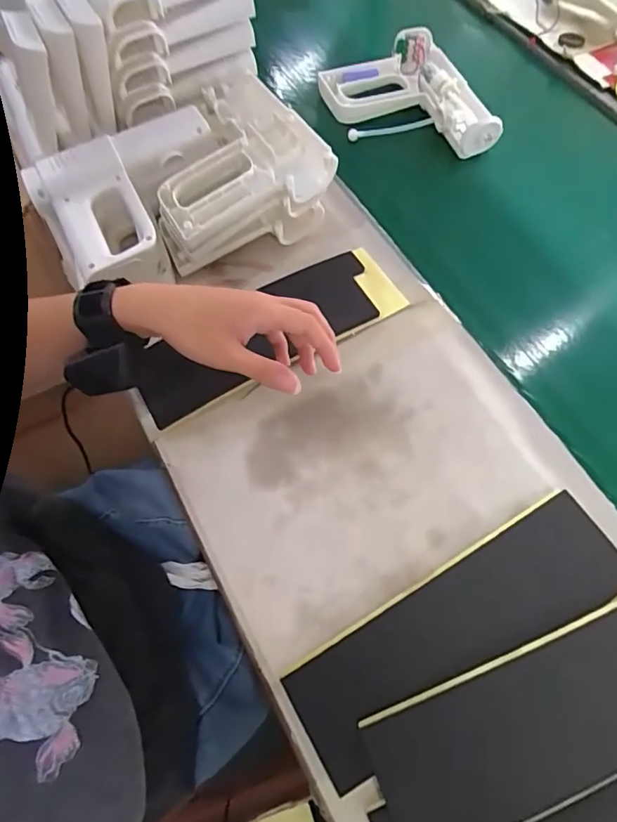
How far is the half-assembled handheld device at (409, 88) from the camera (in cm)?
71.3
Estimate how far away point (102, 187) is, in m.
0.53
